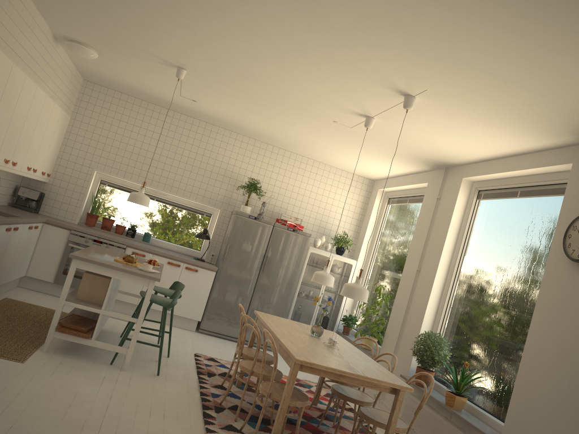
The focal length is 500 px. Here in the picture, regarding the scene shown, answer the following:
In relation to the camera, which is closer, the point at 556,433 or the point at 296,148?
the point at 556,433

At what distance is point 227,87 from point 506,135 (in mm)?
2796

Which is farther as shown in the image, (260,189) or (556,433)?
(260,189)

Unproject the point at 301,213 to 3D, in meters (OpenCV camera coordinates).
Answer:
(0.19, 0.01, 7.73)

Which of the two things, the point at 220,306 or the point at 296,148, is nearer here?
the point at 220,306

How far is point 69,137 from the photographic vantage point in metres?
6.99

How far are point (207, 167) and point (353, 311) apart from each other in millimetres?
3078

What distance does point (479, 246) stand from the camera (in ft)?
16.8

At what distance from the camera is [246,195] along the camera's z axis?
24.7ft

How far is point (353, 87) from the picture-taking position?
422cm

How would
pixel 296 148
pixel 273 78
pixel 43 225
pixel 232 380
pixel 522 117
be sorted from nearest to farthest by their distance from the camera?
1. pixel 522 117
2. pixel 232 380
3. pixel 273 78
4. pixel 43 225
5. pixel 296 148

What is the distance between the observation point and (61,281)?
252 inches

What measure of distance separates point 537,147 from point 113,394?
401 cm

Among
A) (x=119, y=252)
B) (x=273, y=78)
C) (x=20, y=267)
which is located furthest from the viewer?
(x=20, y=267)

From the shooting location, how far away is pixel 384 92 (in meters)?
4.11

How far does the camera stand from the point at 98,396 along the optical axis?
3.70 metres

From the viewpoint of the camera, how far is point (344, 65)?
12.5 feet

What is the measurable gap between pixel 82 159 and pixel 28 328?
116 inches

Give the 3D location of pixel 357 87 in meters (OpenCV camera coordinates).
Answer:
(0.56, -1.05, 4.19)

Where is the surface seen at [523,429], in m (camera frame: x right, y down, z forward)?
(1.70, 1.56, 3.63)

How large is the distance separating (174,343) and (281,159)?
3195mm

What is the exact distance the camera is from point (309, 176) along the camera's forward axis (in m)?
7.76

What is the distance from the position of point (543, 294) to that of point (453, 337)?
4.58 feet
